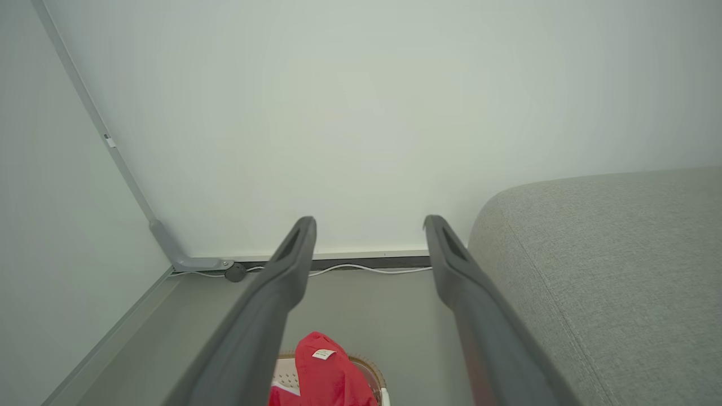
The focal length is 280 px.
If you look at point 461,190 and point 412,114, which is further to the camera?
point 461,190

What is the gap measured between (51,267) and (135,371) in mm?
285

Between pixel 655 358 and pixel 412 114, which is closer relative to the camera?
pixel 655 358

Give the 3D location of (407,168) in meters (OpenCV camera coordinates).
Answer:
(0.106, -0.074, 0.635)

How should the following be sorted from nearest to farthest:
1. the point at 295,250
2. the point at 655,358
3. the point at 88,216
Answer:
the point at 295,250 < the point at 655,358 < the point at 88,216

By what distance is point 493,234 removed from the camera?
0.413m

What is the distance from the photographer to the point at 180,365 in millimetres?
597

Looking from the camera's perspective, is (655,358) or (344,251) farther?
(344,251)

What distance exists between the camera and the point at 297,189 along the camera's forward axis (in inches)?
27.38

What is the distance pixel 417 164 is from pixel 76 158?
0.755 meters

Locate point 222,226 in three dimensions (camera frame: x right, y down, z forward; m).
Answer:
(-0.389, 0.072, 0.777)

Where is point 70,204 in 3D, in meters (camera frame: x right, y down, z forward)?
(-0.620, 0.009, 0.568)

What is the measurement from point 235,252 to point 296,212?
0.259 metres

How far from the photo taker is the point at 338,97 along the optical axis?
1.885 feet

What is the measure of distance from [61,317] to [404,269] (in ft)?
2.482

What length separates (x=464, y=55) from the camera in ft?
1.673

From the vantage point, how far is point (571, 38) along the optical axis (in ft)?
1.547

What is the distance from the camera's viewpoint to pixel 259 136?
0.636 m

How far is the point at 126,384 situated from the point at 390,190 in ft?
2.375

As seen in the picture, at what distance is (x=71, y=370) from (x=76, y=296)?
0.148 meters

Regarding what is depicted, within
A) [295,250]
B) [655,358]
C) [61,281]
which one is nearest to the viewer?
[295,250]

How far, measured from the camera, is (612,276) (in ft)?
0.858

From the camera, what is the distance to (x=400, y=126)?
589mm
